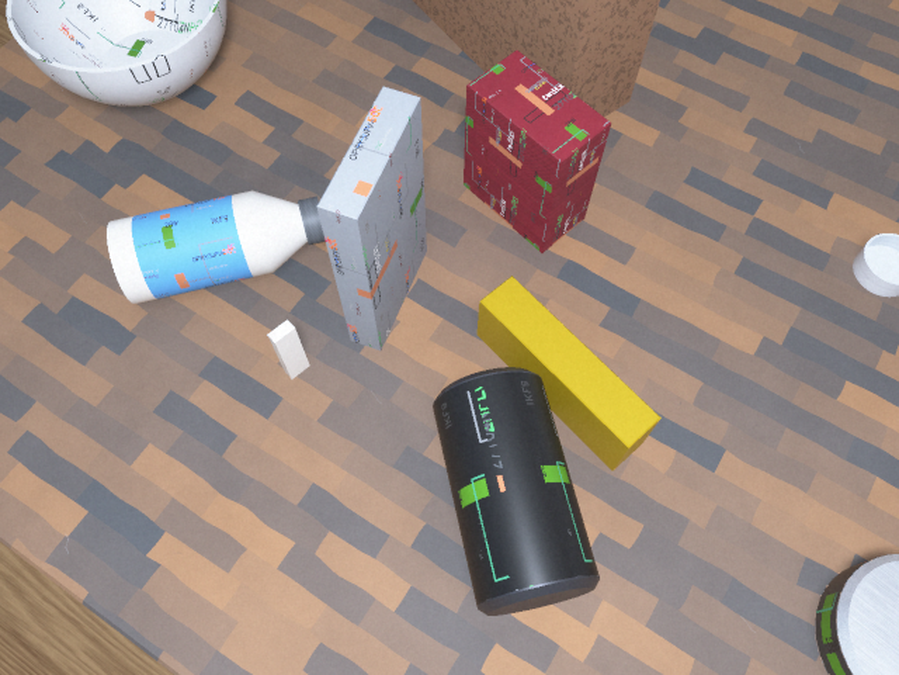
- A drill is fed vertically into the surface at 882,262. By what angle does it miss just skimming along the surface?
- 90 deg
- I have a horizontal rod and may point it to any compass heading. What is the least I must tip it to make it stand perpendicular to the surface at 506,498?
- 75 deg
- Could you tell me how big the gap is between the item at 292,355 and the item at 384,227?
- 31 millimeters
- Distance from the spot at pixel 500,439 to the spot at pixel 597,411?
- 63 millimeters
